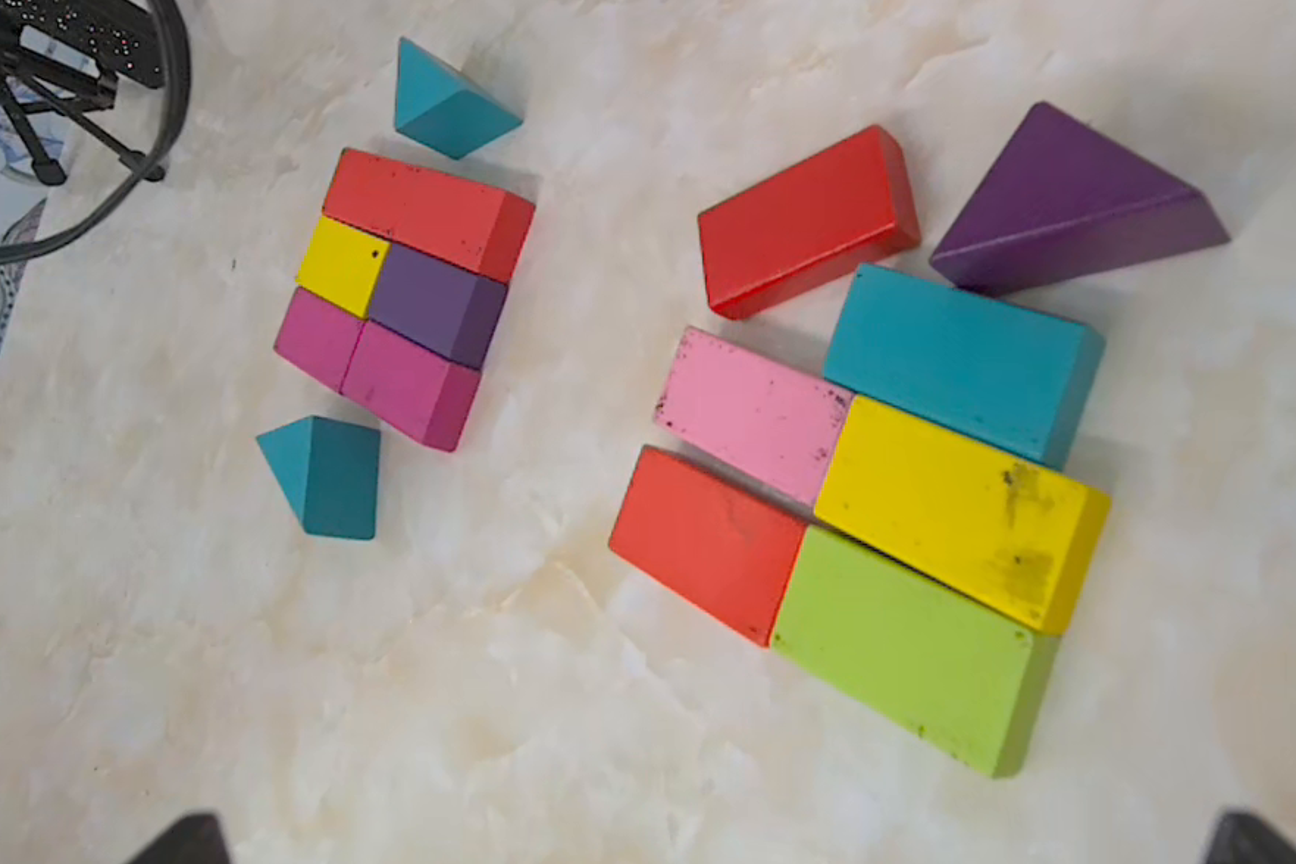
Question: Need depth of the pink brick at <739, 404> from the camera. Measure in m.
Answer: 0.265

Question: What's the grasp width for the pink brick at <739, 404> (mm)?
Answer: 29

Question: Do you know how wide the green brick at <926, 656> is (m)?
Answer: 0.030

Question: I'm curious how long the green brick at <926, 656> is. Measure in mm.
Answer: 62

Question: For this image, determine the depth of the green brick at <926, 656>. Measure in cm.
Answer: 21.8

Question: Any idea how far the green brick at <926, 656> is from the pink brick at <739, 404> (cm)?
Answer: 7.8

